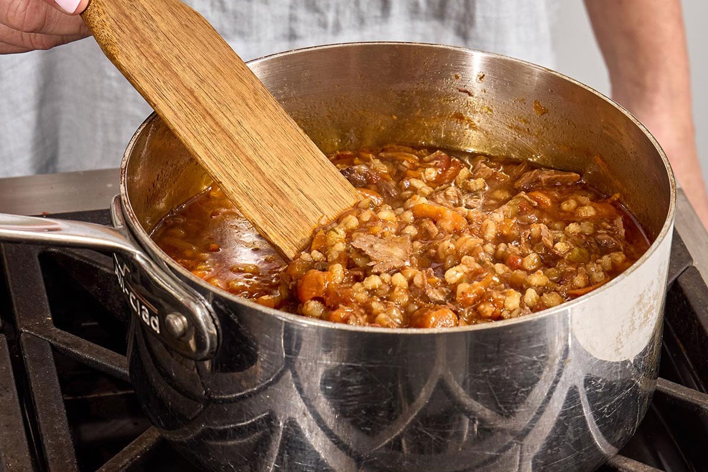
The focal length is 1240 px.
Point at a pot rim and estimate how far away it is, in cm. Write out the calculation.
Location: (379, 330)
Edges: (128, 223), (672, 202)
Span in the image = √((672 - 128)² + (223 - 202)²) = 544 px
Physical span ≈ 18.5 cm
Distance = focal length × physical span / span in the image = 1240 × 18.5 / 544 = 42.2 cm
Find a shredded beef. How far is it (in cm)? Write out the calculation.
Location: (545, 179)
Edges: (514, 184), (579, 176)
Span in the image = √((579 - 514)² + (184 - 176)²) = 65 px
Physical span ≈ 3.1 cm
Distance = focal length × physical span / span in the image = 1240 × 3.1 / 65 = 59.1 cm
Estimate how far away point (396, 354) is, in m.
0.399
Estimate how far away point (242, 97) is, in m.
0.513
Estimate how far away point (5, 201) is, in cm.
61.5
